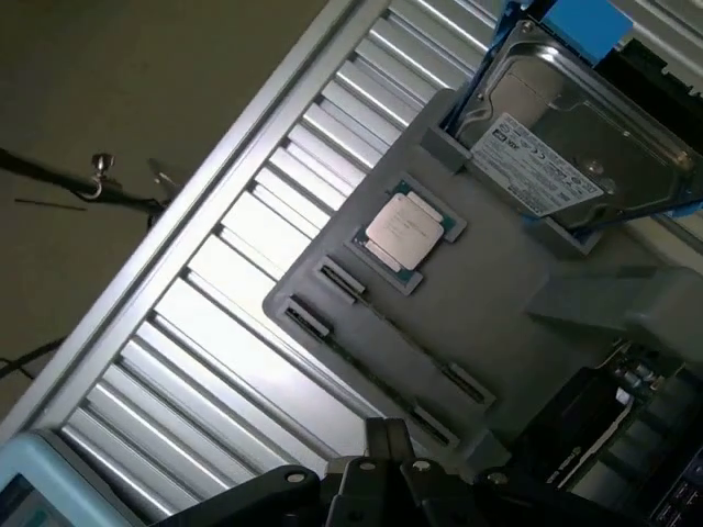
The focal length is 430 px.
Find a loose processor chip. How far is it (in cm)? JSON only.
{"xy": [409, 230], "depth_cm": 28.9}
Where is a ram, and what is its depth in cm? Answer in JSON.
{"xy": [398, 333], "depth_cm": 28.9}
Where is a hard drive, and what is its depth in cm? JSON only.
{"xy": [571, 154], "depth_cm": 19.7}
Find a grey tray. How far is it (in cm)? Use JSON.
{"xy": [494, 331], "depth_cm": 29.9}
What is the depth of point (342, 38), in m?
0.32
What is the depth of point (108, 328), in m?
0.32
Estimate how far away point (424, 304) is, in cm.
30.0
